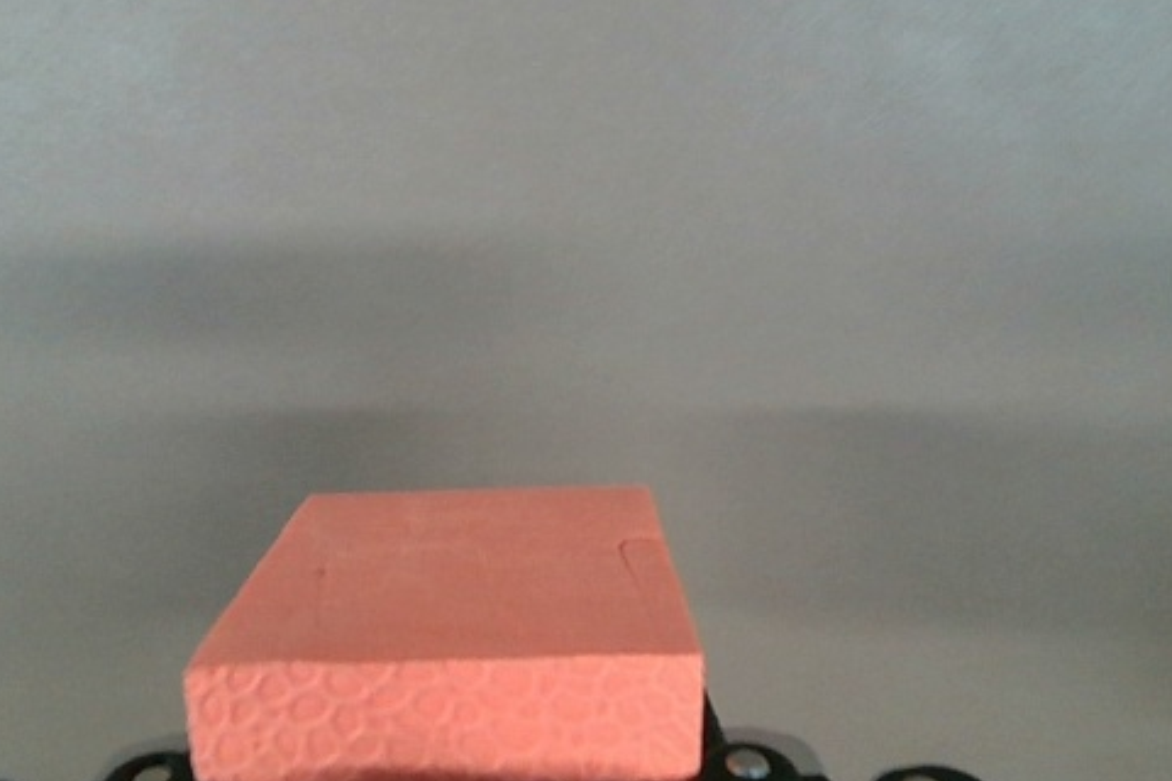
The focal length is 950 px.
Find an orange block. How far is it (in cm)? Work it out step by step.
Location: (443, 696)
Endpoints: (186, 699), (701, 699)
Size in pixels = 701 - 186 = 515 px
True size: about 5.8 cm
Distance from the camera = focal length * true size / size in pixels = 950 * 5.8 / 515 = 10.7 cm
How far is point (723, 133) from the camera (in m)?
0.275
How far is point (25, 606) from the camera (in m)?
0.329
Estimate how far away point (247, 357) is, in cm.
30.2
